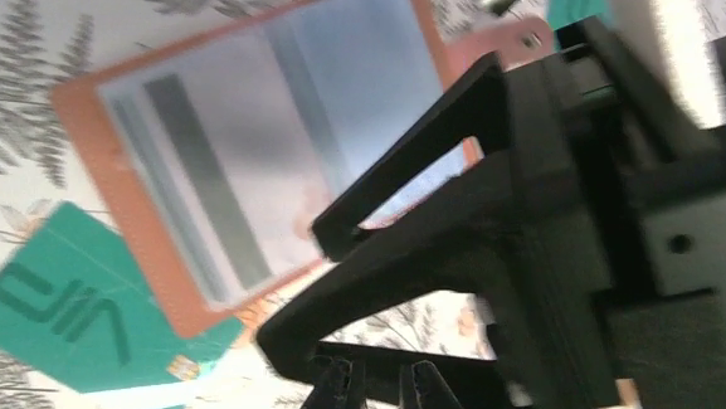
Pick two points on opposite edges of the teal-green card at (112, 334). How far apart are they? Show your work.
Real size: about 7.6 cm
Endpoints: (10, 259), (176, 382)
Apparent size = sqrt((176 - 10)^2 + (382 - 259)^2) = 207 px
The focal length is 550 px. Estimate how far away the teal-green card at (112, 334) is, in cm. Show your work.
Distance = focal length * real size / apparent size = 550 * 7.6 / 207 = 20.2 cm
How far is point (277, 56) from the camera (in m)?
0.221
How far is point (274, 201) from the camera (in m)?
0.227
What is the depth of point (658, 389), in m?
0.090
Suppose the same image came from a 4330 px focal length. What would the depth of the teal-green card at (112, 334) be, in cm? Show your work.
Distance = focal length * real size / apparent size = 4330 * 7.6 / 207 = 159.0 cm
